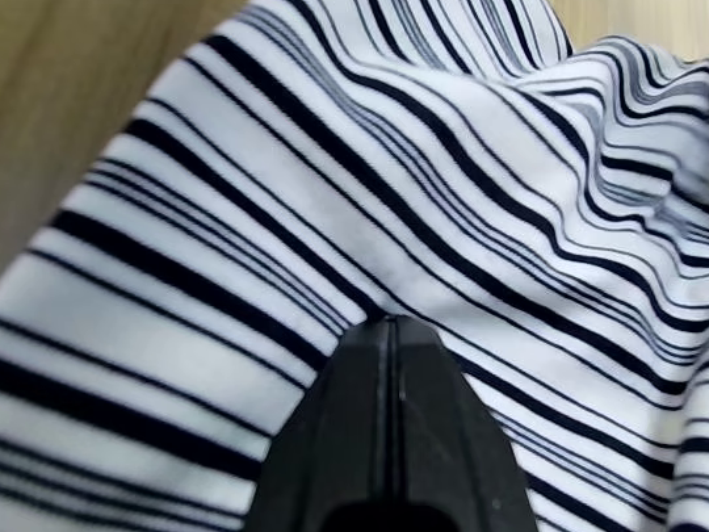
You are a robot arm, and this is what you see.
[request] Is it more than 0.1 m from the camera to the point at (x=393, y=325)? Yes or no?
[reply] No
[request] Could you tell me how far apart the point at (x=25, y=137) and the point at (x=387, y=195) really are? [m]
[reply] 0.075
[request] What is the distance between the camera and the point at (x=661, y=317)? [m]
[reply] 0.132
[request] how far apart the point at (x=495, y=96) and the point at (x=393, y=325)
[m]
[reply] 0.071
[request] So how far away from us is the point at (x=408, y=430) in this picture? [m]
[reply] 0.059
[request] Is the gap between the camera and the point at (x=387, y=195) smaller than 0.2 m? Yes or no?
[reply] Yes
